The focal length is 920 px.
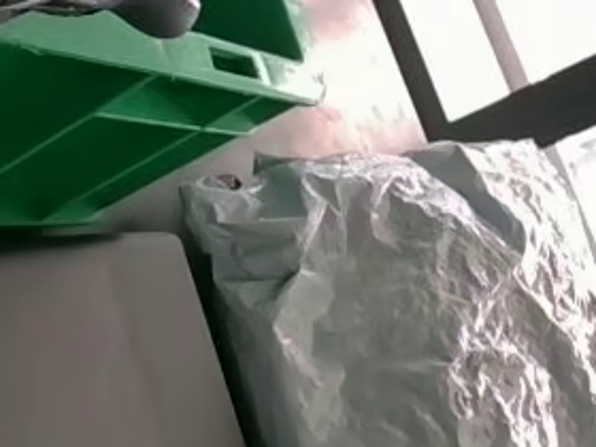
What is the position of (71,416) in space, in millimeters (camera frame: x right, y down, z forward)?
(-65, 55, 263)

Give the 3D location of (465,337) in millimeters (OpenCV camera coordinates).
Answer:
(72, 49, 395)

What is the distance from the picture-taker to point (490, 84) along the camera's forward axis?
2.891 metres

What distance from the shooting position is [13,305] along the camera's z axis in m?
0.260

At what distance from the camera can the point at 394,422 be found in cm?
36.0

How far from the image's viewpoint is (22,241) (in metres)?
0.273

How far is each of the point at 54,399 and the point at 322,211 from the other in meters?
0.162

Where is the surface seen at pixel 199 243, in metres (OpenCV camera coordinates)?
(-0.040, 0.008, 0.372)

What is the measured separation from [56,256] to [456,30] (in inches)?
110.01

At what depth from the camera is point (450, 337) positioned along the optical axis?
15.36 inches

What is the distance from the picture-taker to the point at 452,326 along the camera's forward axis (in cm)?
39.4

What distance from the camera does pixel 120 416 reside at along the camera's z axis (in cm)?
28.0

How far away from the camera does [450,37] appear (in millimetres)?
2951

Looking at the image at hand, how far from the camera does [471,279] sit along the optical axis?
0.415m

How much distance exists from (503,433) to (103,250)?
0.606ft
